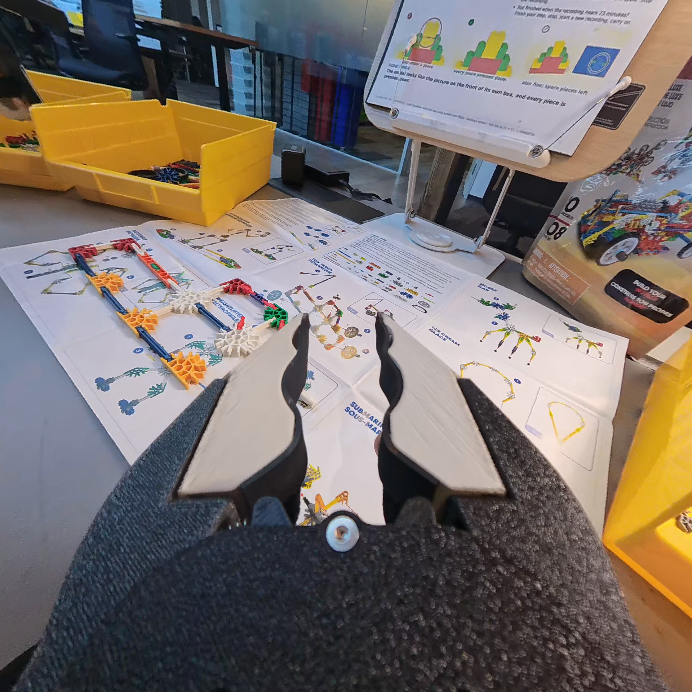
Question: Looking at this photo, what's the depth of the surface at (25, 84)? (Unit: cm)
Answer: ~42 centimeters

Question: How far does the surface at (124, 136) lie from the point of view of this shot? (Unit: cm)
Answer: ~47 centimeters

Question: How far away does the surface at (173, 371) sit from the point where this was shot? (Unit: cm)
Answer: ~22 centimeters

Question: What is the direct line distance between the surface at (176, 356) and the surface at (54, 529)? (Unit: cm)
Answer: ~12 centimeters

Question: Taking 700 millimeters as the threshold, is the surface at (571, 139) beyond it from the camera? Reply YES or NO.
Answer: NO

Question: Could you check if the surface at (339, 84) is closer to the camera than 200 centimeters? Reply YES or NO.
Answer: NO

